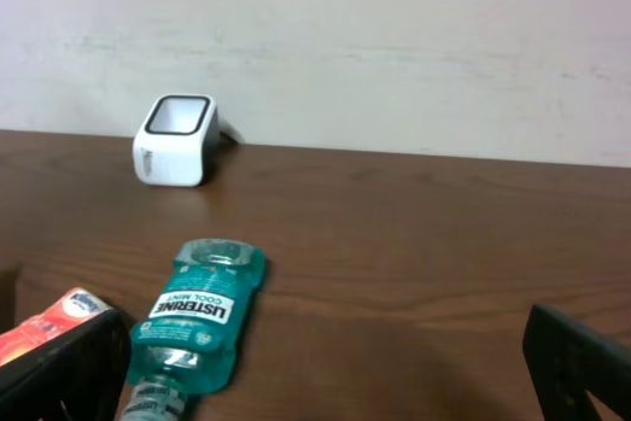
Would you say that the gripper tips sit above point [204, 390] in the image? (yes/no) Yes.
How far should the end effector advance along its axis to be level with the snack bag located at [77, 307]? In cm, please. I'd say 15.0 centimetres.
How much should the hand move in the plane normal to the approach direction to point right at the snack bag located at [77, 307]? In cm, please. Aligning the claw with the snack bag located at [77, 307] in the gripper's frame takes 17.5 centimetres left and 11.4 centimetres down.
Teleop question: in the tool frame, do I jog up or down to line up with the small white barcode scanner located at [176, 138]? To aim directly at the small white barcode scanner located at [176, 138], the end effector must shift, in its own frame, down.
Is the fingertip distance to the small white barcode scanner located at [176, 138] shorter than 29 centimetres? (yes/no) No
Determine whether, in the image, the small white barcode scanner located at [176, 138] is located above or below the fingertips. The small white barcode scanner located at [176, 138] appears above the fingertips in the image.
